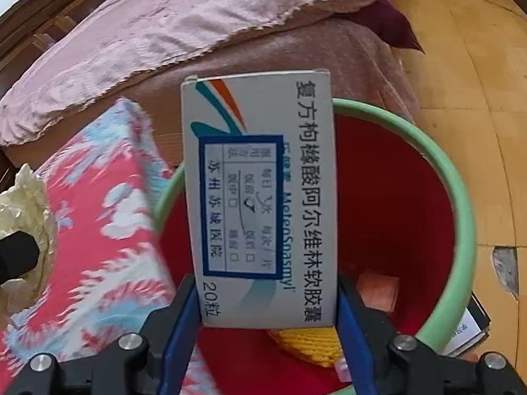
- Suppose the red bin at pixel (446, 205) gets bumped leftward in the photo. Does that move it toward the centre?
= yes
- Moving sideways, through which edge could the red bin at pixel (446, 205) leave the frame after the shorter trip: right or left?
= right
